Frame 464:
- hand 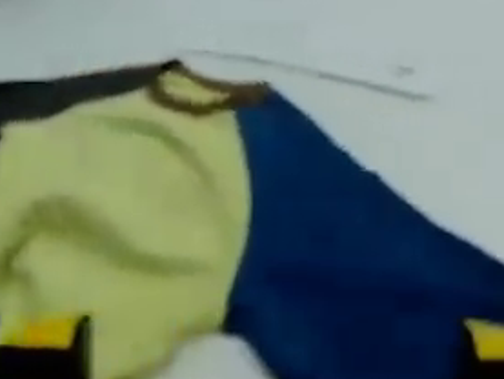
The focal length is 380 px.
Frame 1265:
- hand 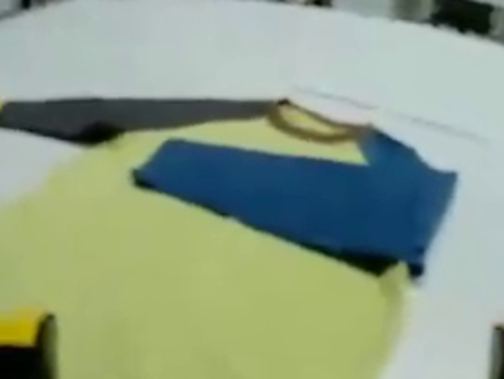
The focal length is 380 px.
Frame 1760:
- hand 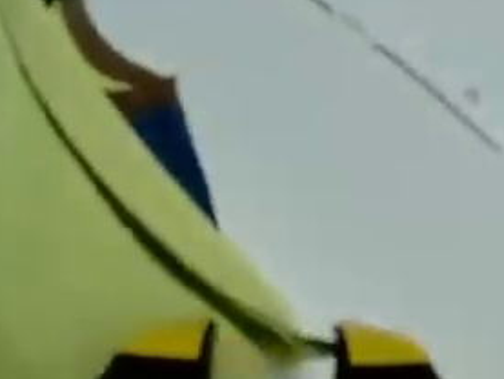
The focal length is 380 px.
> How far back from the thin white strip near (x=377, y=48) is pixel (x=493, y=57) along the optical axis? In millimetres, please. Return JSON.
{"estimate_mm": 55}
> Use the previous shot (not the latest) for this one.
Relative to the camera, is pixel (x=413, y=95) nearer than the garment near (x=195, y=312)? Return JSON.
{"estimate": false}
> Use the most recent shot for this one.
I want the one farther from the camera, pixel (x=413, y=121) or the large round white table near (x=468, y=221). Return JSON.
{"estimate": "pixel (x=413, y=121)"}
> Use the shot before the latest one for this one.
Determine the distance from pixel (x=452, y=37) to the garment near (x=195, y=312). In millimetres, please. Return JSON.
{"estimate_mm": 934}
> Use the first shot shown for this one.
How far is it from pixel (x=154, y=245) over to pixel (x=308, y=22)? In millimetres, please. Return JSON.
{"estimate_mm": 354}
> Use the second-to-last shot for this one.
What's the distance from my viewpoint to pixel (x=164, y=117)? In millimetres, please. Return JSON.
{"estimate_mm": 475}
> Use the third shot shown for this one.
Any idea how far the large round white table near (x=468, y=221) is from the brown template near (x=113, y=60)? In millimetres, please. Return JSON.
{"estimate_mm": 222}
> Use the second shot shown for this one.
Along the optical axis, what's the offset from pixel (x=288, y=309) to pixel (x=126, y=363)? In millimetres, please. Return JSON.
{"estimate_mm": -34}
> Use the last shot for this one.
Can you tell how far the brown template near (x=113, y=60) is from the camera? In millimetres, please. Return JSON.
{"estimate_mm": 195}
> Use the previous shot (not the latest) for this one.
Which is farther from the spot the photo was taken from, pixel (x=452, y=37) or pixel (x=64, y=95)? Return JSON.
{"estimate": "pixel (x=452, y=37)"}
